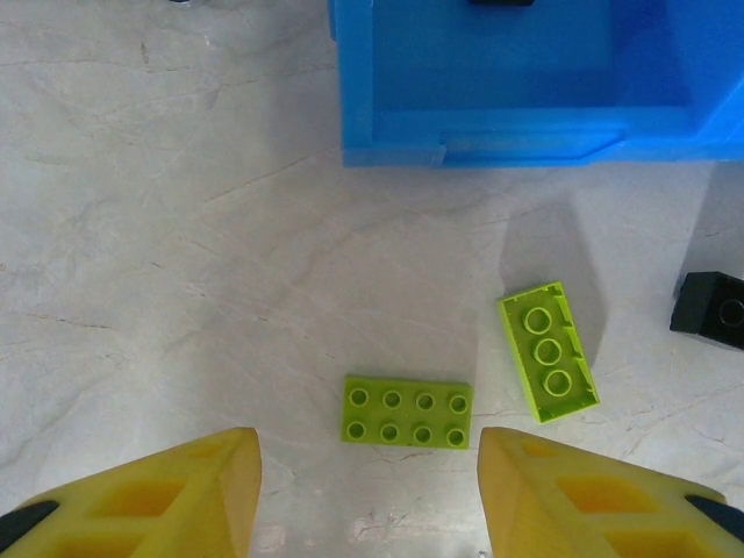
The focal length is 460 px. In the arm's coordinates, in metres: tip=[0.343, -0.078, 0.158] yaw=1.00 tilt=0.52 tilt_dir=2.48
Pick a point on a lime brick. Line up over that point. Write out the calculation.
Lime brick: pixel (386, 412)
Where the gripper would land: (354, 366)
Gap right in the image: about 0.015 m
Gap up in the image: about -0.021 m
Image right, in the arm's axes = (cos(yaw), sin(yaw)) = (cos(1.00), sin(1.00)) = (0.540, 0.841)
Image up, in the arm's axes = (-sin(yaw), cos(yaw)) = (-0.841, 0.540)
Move = gap right * image right + gap up * image up = 0.015 * (0.540, 0.841) + (-0.021) * (-0.841, 0.540) = (0.026, 0.001) m
New position = tip + move = (0.343, -0.078) + (0.026, 0.001) = (0.369, -0.077) m
Distance to move = sqrt(0.026^2 + 0.001^2) = 0.026 m
Lined up before the move (within 0.02 m)? 0.026 >= 0.02, so no
